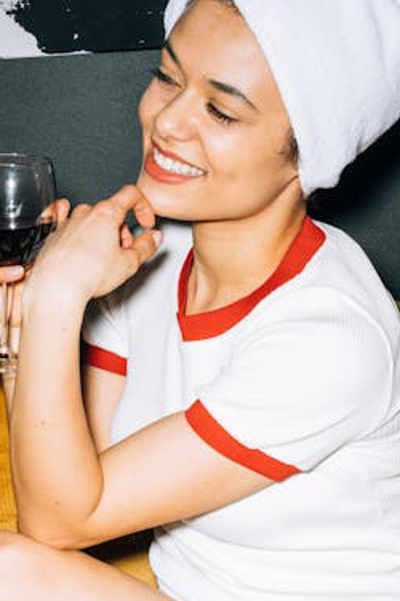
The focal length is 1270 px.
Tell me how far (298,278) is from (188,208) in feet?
0.54

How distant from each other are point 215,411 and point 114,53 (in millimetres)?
1142

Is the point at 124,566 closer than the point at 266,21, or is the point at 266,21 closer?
the point at 266,21

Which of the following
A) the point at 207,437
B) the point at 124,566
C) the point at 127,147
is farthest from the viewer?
the point at 127,147

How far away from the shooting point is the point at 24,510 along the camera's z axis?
1453 mm

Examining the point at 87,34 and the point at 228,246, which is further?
the point at 87,34

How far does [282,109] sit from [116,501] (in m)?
0.51

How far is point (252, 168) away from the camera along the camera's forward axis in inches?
61.6

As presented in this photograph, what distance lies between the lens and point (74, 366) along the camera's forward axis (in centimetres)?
145

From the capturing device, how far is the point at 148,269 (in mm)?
1888

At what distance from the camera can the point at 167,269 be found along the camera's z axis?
1.85 metres

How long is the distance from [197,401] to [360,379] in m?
0.19

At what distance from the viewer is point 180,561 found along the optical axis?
1640 millimetres

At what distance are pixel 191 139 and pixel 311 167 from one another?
0.15 m

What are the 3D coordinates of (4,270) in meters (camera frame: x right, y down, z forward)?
(-0.27, -0.04, 1.72)

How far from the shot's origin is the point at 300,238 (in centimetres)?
165

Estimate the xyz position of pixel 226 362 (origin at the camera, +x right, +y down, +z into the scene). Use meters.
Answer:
(0.03, 0.08, 1.62)

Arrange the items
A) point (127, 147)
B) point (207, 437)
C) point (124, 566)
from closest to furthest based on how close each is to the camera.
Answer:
point (207, 437), point (124, 566), point (127, 147)

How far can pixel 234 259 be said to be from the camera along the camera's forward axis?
168 cm

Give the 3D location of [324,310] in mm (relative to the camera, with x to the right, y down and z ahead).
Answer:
(149, 13, 1520)

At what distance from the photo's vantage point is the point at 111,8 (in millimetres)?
2365

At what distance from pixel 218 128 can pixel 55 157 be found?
942 millimetres
